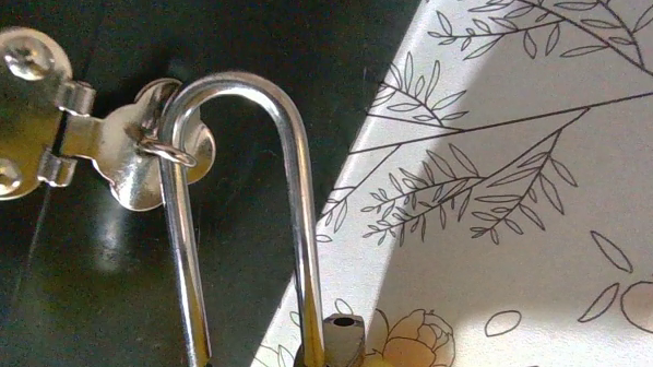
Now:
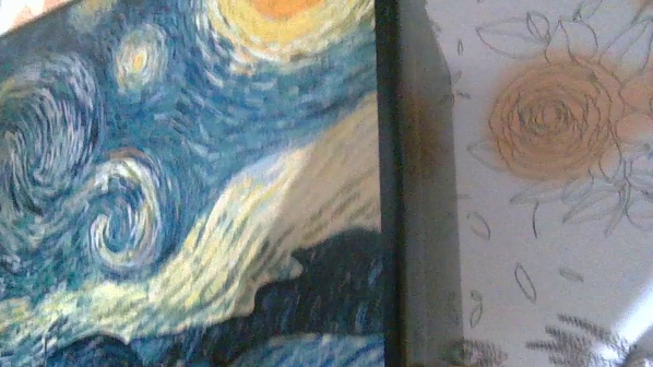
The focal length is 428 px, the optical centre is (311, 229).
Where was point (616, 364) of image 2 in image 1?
out of view
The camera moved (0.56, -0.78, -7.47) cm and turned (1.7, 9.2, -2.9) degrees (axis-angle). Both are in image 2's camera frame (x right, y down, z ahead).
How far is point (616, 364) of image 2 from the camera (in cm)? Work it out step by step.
Same point in image 1: out of view, so can't triangulate
Depth ≈ 12.9 cm
